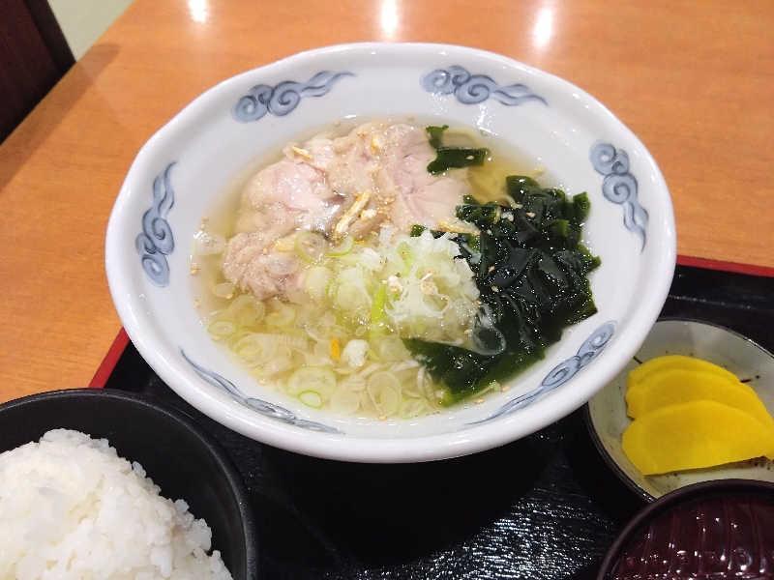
How far from the camera would you say the yellow pickled radish slice seen at (x=673, y=364) is?
307 millimetres
Find the depth of the chicken meat piece.
341 millimetres
Check whether the distance from the camera to the wakame seaweed seen at (x=516, y=284) exceeds 130 millimetres.
yes
